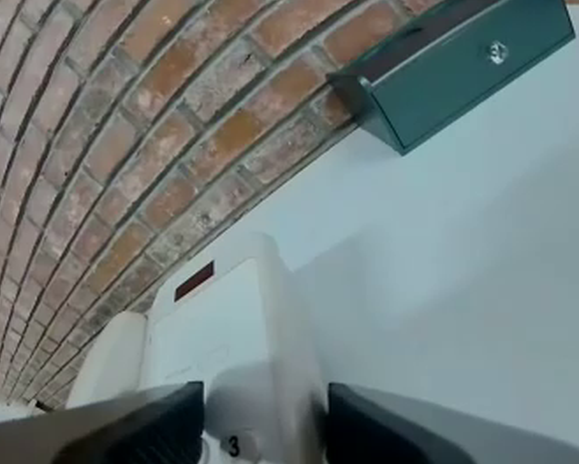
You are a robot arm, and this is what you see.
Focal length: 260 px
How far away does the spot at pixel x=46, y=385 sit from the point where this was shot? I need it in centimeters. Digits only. 76.0
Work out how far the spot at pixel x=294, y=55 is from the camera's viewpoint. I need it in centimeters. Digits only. 30.7
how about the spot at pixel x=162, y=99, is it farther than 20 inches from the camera nope
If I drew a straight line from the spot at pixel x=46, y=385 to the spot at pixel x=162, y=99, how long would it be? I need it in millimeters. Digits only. 1287
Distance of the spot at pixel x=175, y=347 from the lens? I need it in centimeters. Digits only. 11.3
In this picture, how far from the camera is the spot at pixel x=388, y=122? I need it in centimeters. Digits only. 22.2
